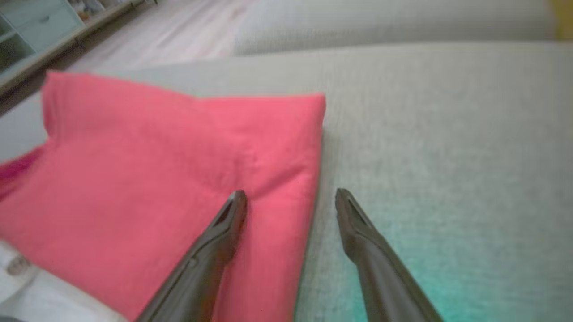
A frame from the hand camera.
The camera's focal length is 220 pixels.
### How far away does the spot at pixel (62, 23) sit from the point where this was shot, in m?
I'd say 1.46 meters.

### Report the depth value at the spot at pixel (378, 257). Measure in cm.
About 7 centimeters from the camera.

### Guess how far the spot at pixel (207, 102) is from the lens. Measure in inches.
5 inches, roughly.

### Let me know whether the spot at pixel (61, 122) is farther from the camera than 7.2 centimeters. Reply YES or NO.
YES.

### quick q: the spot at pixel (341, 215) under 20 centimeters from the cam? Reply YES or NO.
YES.

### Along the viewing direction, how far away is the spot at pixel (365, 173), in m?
It's 0.12 meters away.

